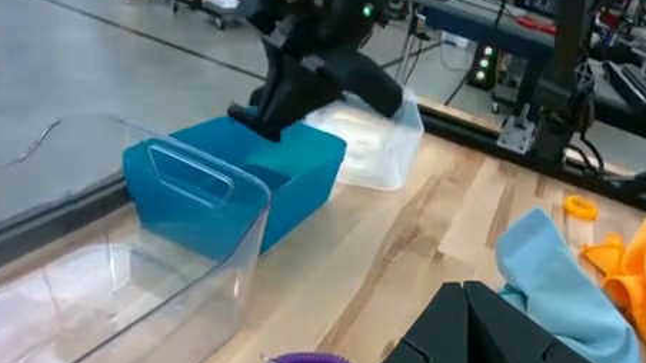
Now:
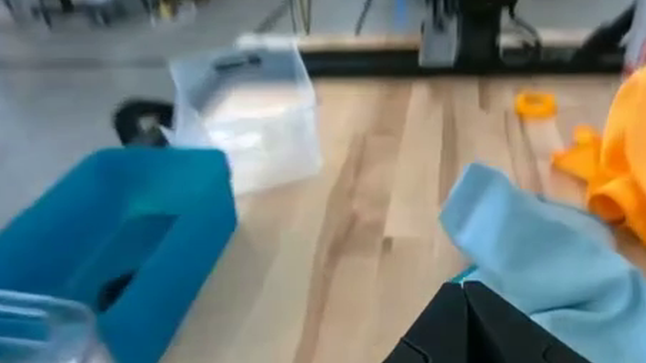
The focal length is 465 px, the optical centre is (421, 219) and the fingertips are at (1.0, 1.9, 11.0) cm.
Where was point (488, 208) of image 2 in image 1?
[535, 246]
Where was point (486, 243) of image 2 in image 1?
[525, 269]
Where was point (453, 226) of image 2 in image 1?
[505, 249]
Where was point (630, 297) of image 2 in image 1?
[621, 348]
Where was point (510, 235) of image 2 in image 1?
[546, 269]
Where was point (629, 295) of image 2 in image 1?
[620, 345]
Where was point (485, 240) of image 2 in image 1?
[525, 267]
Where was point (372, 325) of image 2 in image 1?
[413, 303]
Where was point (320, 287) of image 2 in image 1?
[381, 264]
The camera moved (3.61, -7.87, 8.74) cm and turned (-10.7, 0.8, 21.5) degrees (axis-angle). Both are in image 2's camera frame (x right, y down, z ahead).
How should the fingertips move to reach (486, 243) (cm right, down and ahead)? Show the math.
Match in image 1: (525, 269)
Lens distortion: small
Corrected for the turn = (525, 269) rotated by (10.7, -0.8, -21.5) degrees = (514, 143)
Parallax in y = 143 − 243 = -100 px
Pixels from centre = 143 − 219 = -76 px
Depth = (focal length × move down − pixels from centre × move ahead) / parallax = (465 × (-7.87) − (-76) × 8.74) / (-100) = (-3659.55 − (-664.24)) / (-100) = -2995.31 / (-100) = 30.0 cm
Right of the camera = (x − centre x) × depth / focal length = (486 − 421) × 30.0 / 465 = 4.2 cm
Down from the camera = (y − centre y) × depth / focal length = (243 − 219) × 30.0 / 465 = 1.5 cm
Offset = (right, down, depth) − fingertips = (4.2, 1.5, 30.0) − (1.0, 1.9, 11.0) = (3.2, -0.4, 19.0) cm
Would the fingertips close on that exact spot? no
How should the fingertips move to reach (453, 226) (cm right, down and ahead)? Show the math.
Match in image 1: (505, 249)
Lens distortion: small
Corrected for the turn = (505, 249) rotated by (10.7, -0.8, -21.5) degrees = (488, 132)
Parallax in y = 132 − 226 = -94 px
Pixels from centre = 132 − 219 = -87 px
Depth = (focal length × move down − pixels from centre × move ahead) / parallax = (465 × (-7.87) − (-87) × 8.74) / (-94) = (-3659.55 − (-760.38)) / (-94) = -2899.17 / (-94) = 30.8 cm
Right of the camera = (x − centre x) × depth / focal length = (453 − 421) × 30.8 / 465 = 2.1 cm
Down from the camera = (y − centre y) × depth / focal length = (226 − 219) × 30.8 / 465 = 0.5 cm
Offset = (right, down, depth) − fingertips = (2.1, 0.5, 30.8) − (1.0, 1.9, 11.0) = (1.1, -1.4, 19.8) cm
Would the fingertips close on that exact spot? no
